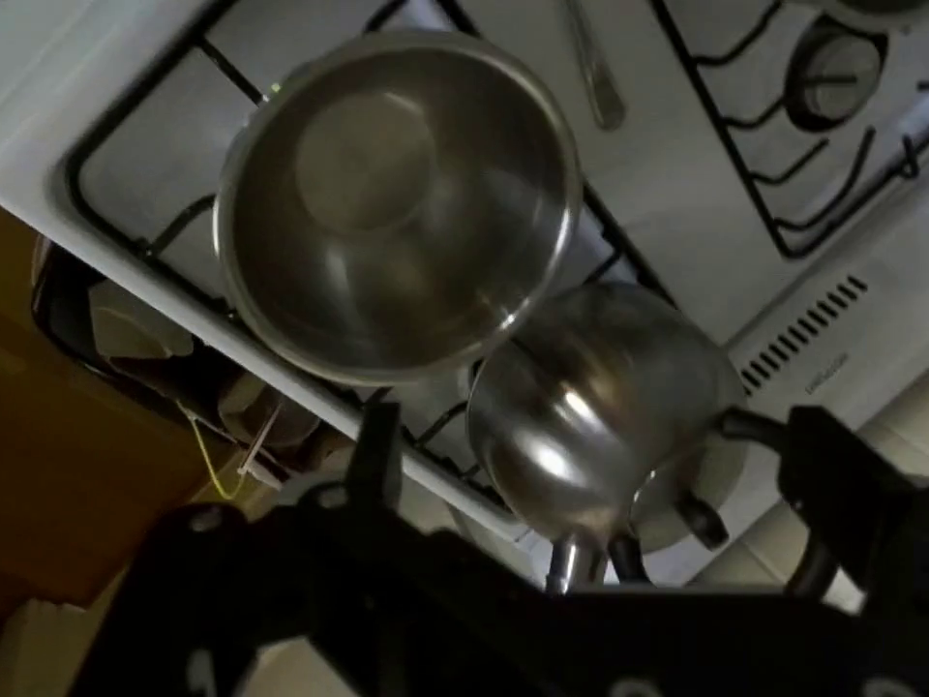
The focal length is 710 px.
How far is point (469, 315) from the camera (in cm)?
39.4
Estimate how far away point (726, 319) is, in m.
0.618
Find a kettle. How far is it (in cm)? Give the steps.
Pixel: (594, 387)
Edges: (500, 495), (733, 365)
Size in pixels = √((733 - 500)² + (495 - 365)²) = 267 px
Physical size ≈ 17.9 cm
Depth = focal length · physical size / size in pixels = 710 · 17.9 / 267 = 47.6 cm
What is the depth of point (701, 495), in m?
0.449
